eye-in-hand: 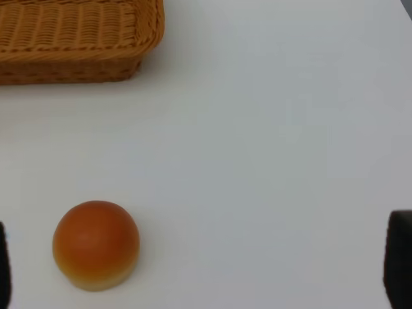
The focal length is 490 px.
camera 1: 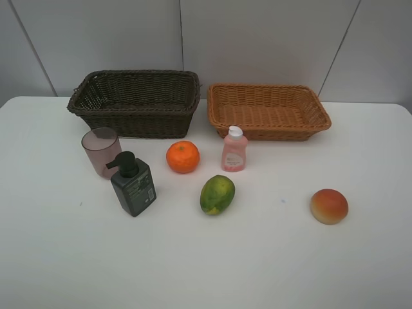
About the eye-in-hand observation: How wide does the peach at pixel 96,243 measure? Just about 6.6 cm.
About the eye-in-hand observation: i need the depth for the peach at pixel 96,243 It's 36.5 cm away.
